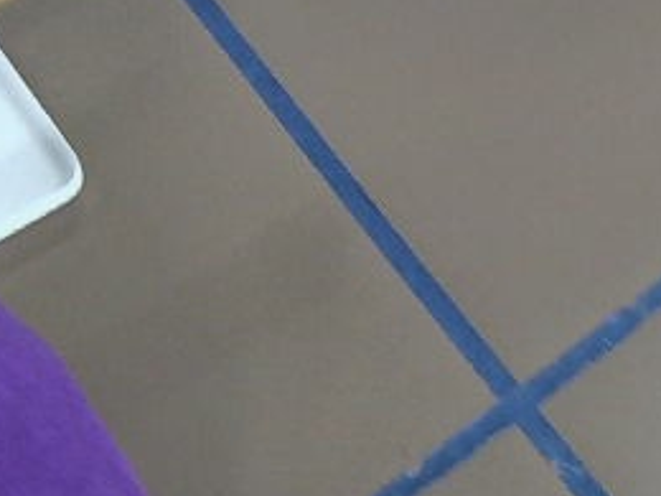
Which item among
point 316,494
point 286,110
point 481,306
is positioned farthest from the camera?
point 286,110

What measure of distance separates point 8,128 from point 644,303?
24.8 cm

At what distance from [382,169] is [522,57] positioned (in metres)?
0.08

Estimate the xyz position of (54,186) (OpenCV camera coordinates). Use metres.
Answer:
(-0.101, -0.022, 0.444)

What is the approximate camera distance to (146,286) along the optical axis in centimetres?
43.1

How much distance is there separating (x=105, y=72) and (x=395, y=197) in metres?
0.12

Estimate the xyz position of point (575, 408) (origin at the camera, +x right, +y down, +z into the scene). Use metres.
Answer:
(0.089, 0.058, 0.420)

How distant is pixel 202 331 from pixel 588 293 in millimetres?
144

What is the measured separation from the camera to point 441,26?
0.48 metres

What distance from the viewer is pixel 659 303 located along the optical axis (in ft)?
1.44

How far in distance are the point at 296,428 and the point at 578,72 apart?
18.7 cm

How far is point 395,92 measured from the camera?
0.47 m

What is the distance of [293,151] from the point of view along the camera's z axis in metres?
0.46

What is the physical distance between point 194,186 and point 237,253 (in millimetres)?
31

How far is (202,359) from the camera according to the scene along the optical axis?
42.1 cm

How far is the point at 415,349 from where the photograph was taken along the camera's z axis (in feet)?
1.40

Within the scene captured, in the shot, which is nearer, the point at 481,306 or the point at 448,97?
the point at 481,306

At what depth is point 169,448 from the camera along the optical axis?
408 mm

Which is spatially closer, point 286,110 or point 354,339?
point 354,339

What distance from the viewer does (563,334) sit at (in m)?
0.43

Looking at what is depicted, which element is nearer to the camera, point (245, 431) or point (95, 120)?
point (245, 431)

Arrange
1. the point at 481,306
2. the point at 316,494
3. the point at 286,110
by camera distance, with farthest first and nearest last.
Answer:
the point at 286,110, the point at 481,306, the point at 316,494

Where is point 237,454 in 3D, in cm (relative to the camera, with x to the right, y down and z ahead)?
(-3.2, 7.1, 40.9)
